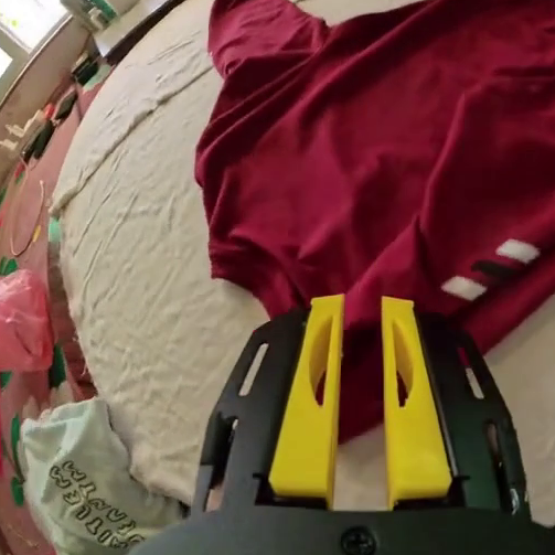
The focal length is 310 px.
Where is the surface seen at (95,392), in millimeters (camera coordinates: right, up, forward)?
(-271, -153, 398)

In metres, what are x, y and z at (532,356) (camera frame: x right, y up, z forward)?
(0.208, -0.065, 0.191)

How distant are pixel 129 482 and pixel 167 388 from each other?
0.144 m

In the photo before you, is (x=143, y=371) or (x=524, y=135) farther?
(x=143, y=371)

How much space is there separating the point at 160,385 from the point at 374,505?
0.863 ft

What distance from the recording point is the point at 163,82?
547 mm

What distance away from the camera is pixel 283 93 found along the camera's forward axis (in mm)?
373

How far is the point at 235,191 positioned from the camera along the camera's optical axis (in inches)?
14.00

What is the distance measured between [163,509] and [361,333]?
36.5 cm

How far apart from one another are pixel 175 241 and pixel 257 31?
0.398 m

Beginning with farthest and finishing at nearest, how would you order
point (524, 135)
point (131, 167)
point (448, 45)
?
1. point (131, 167)
2. point (448, 45)
3. point (524, 135)

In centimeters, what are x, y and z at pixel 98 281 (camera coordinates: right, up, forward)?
(-27.6, -0.2, 44.7)

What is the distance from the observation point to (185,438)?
12.33 inches

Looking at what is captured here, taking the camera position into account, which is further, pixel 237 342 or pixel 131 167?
pixel 131 167

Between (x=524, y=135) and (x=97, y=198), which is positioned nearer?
(x=524, y=135)

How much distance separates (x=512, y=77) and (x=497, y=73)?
2.0cm

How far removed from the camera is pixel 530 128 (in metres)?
0.225

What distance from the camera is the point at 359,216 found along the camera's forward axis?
27.8 centimetres

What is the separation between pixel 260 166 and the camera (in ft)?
1.167

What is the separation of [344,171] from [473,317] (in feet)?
0.622

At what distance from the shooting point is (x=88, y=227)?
504 mm

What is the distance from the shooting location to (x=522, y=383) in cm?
18.9

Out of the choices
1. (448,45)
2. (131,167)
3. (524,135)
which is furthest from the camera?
(131,167)
